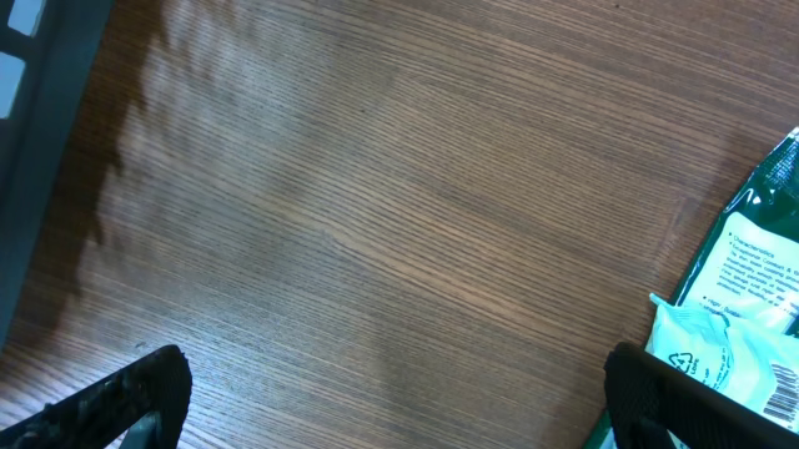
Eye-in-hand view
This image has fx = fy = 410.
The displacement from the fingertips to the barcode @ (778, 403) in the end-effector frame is 184mm to the right, 92mm down and 68mm forward.
